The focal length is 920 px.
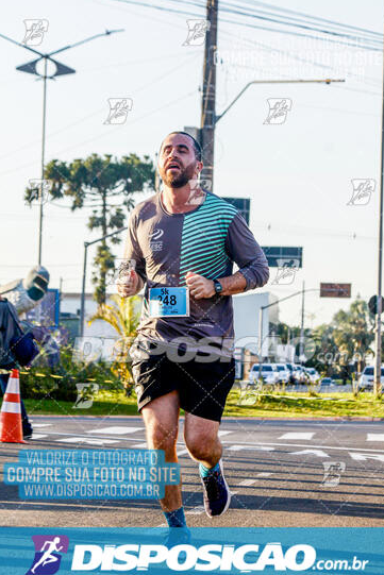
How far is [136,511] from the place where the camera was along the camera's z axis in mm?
6167

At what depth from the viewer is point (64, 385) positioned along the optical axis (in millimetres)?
21718

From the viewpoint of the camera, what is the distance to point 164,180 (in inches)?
188

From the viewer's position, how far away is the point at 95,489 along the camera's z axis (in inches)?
285

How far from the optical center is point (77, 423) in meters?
15.3

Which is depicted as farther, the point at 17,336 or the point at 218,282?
the point at 17,336

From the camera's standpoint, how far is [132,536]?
5163 millimetres

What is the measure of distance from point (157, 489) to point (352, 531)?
5.28ft

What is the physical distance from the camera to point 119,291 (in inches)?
183

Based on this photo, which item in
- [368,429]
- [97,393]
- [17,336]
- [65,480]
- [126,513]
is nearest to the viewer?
[126,513]

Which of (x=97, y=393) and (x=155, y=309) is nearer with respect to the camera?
(x=155, y=309)

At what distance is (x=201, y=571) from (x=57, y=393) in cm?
1768

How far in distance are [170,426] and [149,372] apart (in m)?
0.29

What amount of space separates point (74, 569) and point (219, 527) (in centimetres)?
131

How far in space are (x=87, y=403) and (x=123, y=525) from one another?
1611cm

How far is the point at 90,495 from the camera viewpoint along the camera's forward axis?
6.96m

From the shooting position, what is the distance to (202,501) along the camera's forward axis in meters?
6.67

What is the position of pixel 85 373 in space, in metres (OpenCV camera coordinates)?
(-2.62, 2.12, 22.62)

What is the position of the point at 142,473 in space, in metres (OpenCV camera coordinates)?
(-0.45, 1.66, 8.22)

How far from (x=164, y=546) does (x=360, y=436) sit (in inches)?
393

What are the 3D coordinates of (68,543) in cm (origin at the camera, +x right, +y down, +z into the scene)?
(-66, 138, 495)

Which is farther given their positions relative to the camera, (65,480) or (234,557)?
(65,480)

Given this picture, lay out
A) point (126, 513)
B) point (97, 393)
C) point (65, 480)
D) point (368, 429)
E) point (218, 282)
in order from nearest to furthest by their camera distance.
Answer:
point (218, 282) < point (126, 513) < point (65, 480) < point (368, 429) < point (97, 393)
